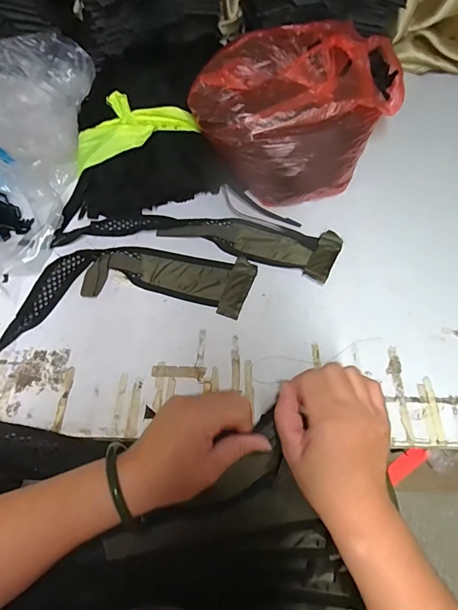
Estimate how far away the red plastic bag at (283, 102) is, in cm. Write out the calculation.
Endpoints: (187, 102), (403, 102)
True size ≈ 34.2 cm
Apparent size = 403 - 187 = 216 px
Focal length ≈ 410 px
Depth = focal length · true size / apparent size = 410 · 34.2 / 216 = 64.9 cm
